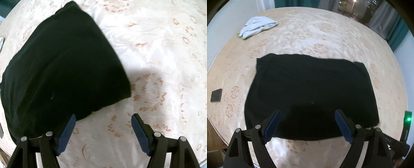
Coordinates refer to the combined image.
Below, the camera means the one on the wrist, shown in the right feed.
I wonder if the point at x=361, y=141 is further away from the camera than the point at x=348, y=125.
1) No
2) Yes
1) No
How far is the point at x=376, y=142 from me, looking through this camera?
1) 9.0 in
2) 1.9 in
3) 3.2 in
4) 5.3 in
2) 1.9 in
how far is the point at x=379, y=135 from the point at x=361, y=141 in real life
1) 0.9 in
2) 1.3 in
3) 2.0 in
1) 0.9 in
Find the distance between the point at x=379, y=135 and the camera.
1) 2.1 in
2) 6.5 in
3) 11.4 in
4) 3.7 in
1) 2.1 in
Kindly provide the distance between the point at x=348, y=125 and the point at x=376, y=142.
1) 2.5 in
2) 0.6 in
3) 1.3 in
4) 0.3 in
3) 1.3 in
